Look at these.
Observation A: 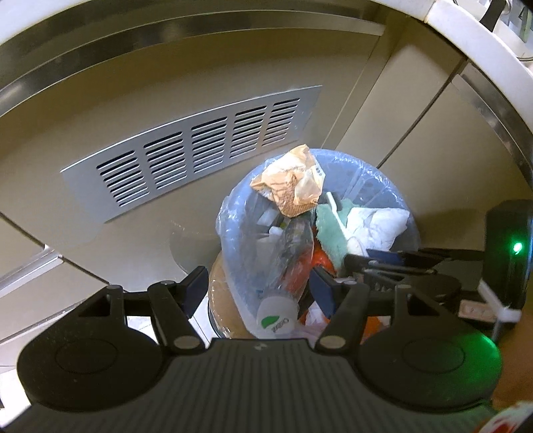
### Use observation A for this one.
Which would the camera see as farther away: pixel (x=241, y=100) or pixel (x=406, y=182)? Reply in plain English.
My answer is pixel (x=406, y=182).

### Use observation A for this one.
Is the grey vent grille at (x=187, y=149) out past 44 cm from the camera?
no

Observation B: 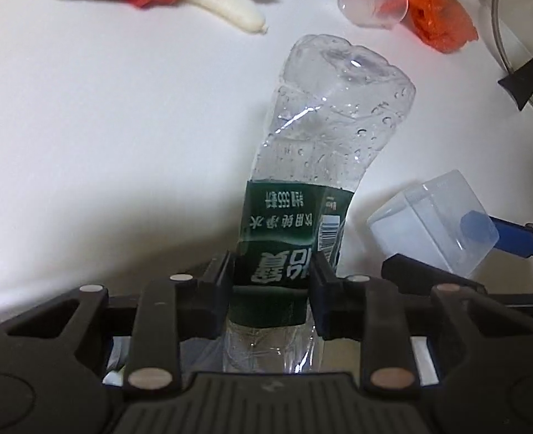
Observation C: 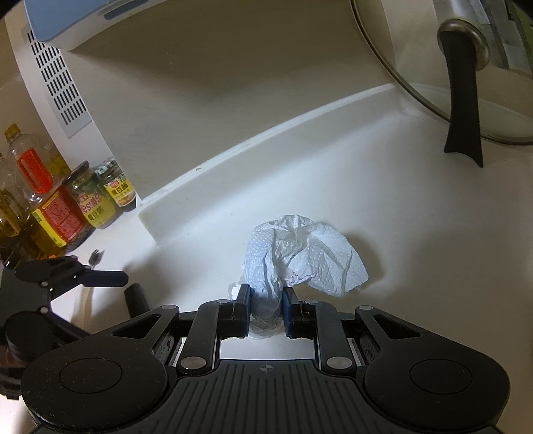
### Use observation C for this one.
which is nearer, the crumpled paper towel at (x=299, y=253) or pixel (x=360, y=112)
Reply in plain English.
The nearer one is the crumpled paper towel at (x=299, y=253).

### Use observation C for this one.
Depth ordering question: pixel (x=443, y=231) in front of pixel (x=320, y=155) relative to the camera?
yes

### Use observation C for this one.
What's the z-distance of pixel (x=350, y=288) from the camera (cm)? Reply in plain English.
Around 12.5 cm.

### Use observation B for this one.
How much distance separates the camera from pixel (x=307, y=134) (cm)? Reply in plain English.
Its depth is about 14.2 cm.

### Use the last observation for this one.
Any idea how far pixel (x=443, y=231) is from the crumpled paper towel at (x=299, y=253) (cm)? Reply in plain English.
13.3 cm or so.

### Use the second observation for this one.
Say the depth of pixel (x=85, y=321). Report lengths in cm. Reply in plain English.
I'd say 8.0 cm.

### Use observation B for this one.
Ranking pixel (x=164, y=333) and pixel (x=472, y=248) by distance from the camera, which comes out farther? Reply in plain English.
Looks like pixel (x=472, y=248).

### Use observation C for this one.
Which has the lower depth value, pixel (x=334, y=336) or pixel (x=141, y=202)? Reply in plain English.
pixel (x=334, y=336)

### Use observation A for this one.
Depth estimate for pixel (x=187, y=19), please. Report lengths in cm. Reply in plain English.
I'd say 9.0 cm.

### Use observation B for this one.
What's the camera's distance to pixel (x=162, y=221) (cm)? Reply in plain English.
18.6 cm, roughly.

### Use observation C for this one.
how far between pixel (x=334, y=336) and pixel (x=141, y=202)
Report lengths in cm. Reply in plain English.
approx 26.5 cm

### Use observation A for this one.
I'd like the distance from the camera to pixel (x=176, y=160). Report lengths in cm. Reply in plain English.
The camera is 18.9 cm from pixel (x=176, y=160).

